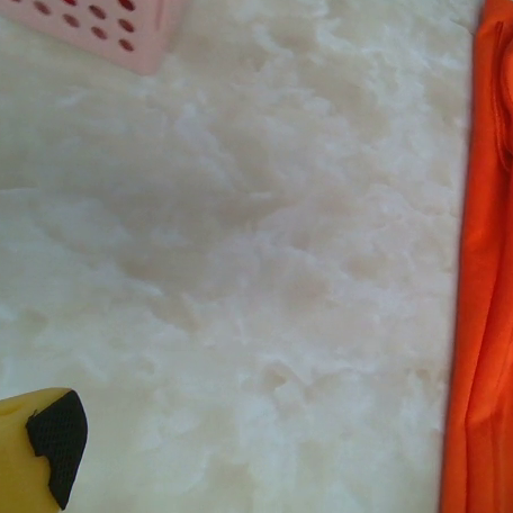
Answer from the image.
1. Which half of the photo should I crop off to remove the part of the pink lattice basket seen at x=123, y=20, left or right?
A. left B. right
A.
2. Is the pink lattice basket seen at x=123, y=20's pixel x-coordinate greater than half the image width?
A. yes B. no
B.
